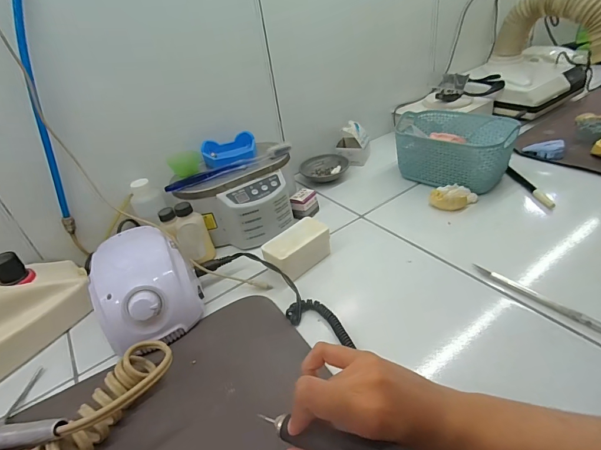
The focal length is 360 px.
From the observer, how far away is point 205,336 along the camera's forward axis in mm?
386

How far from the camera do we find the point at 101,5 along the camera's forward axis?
26.14 inches

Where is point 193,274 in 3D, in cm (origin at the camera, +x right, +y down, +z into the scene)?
(-12.7, 5.9, 42.8)

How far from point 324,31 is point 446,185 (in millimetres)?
408

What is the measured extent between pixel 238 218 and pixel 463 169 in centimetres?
32.7

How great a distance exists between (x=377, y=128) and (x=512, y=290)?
0.463 meters

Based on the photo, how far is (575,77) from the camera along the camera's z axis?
72.2 cm

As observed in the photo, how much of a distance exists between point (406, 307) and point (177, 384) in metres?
0.567

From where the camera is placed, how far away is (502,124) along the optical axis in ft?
1.836

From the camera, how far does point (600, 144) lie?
55.8 centimetres

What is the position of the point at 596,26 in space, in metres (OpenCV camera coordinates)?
(0.524, -0.352, 0.638)

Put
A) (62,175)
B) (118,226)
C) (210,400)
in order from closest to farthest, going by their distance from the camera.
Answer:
(210,400)
(62,175)
(118,226)

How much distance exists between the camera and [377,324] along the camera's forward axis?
807 mm

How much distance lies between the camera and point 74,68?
64.7 cm

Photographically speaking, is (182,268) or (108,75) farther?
(108,75)

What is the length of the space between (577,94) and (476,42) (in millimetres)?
239

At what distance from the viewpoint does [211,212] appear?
1.606 feet

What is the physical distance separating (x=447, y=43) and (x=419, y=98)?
0.395ft

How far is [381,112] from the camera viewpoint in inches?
29.56

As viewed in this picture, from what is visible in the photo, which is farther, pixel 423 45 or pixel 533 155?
pixel 423 45

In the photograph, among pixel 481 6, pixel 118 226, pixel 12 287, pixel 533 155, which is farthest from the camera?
pixel 481 6

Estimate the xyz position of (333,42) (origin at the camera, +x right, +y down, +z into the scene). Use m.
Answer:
(0.067, -0.366, 0.726)

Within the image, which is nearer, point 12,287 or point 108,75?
point 12,287
